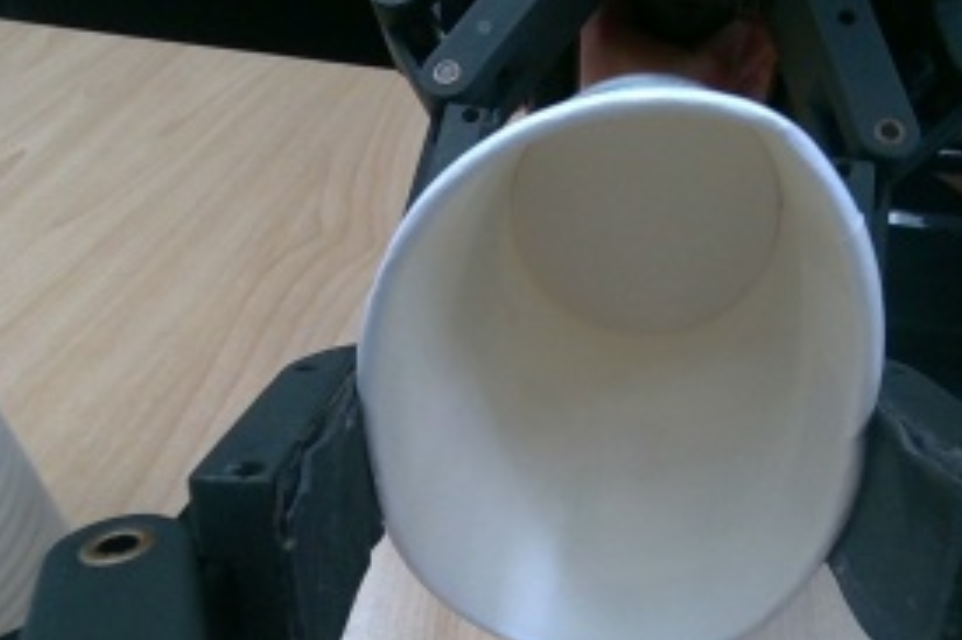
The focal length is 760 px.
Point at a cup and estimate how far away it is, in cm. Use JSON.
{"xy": [627, 361], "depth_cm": 14.3}
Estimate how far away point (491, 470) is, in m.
0.115
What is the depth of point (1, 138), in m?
0.372
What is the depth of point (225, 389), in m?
0.264
